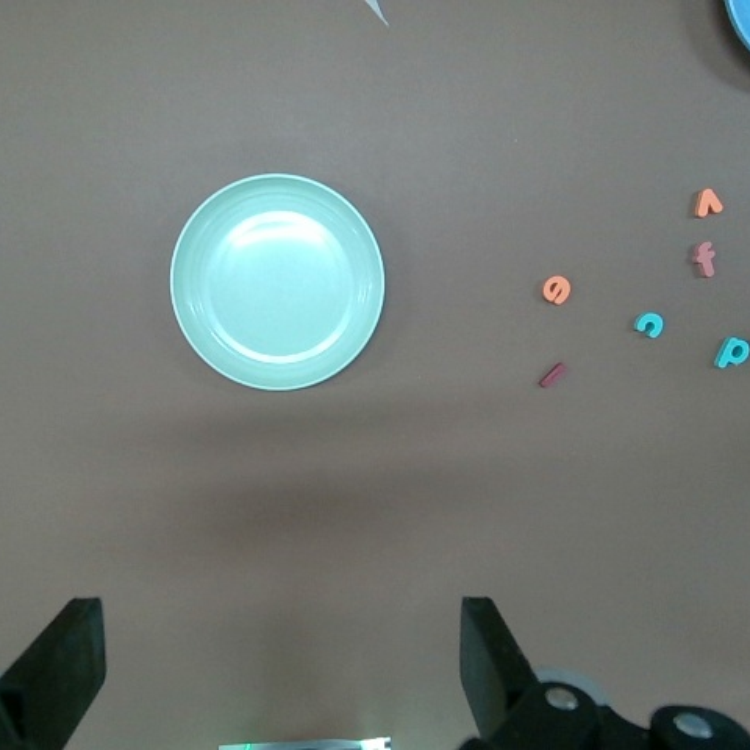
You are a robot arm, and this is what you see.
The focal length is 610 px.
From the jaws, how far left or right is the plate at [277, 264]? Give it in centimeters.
Left: 3.3 centimeters.
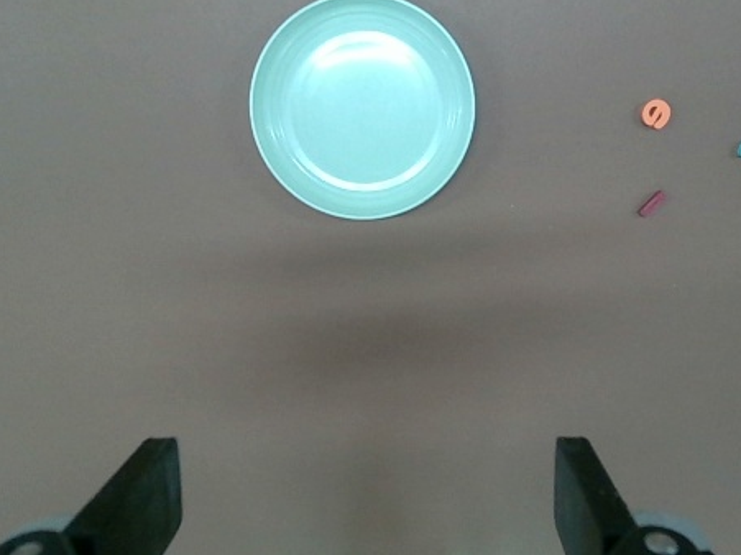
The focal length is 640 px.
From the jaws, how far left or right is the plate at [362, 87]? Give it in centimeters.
Left: 3.3 centimeters.
